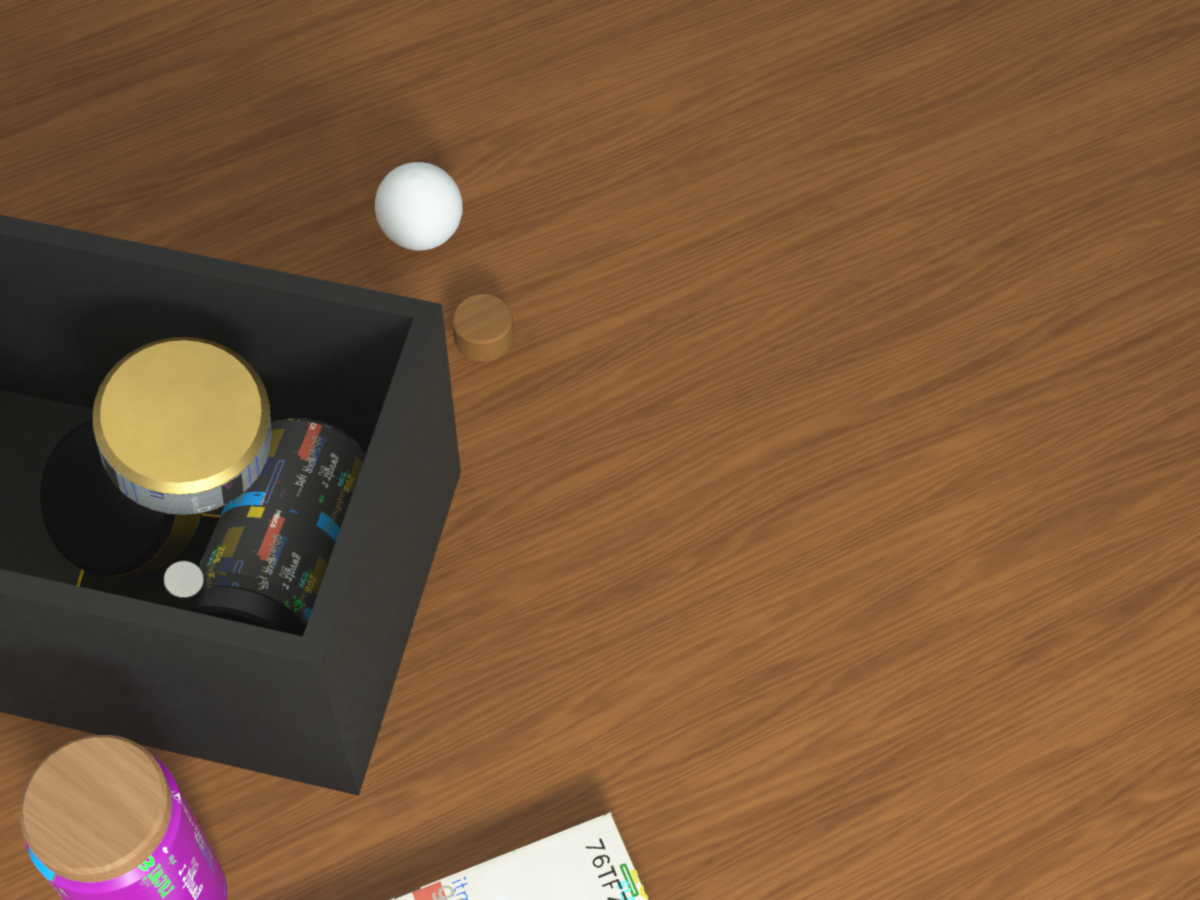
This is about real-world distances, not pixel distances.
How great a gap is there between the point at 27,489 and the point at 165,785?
0.998ft

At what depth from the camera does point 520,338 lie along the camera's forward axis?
3.654 feet

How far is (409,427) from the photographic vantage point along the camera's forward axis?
2.967 feet

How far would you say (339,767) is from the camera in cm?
93.7

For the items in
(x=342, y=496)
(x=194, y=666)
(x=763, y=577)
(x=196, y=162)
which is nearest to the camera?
(x=194, y=666)

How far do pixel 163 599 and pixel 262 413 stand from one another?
0.16 meters

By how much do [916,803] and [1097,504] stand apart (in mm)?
215

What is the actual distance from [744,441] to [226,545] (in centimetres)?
32.2

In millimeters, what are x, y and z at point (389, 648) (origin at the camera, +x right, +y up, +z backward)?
(-110, -104, -968)

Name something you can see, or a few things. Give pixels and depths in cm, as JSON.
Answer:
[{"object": "can", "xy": [182, 425], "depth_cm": 90.1}]

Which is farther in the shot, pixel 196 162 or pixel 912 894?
pixel 196 162

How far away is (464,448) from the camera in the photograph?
1075 mm

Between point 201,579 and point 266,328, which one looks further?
point 266,328

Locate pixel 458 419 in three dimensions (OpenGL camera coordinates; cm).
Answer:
(-8.3, 1.8, -108.5)

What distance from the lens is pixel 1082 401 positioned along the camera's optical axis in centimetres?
109.5

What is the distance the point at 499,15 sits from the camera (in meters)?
1.24

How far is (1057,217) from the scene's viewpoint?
3.817 ft

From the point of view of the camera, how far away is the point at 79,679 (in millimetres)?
914
